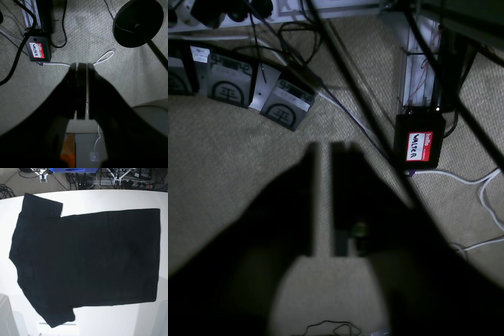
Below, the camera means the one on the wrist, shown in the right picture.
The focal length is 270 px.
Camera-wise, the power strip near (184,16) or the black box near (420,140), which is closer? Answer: The power strip
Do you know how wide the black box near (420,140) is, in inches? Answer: 4.0 in
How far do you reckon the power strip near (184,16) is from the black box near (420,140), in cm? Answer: 49.2 cm
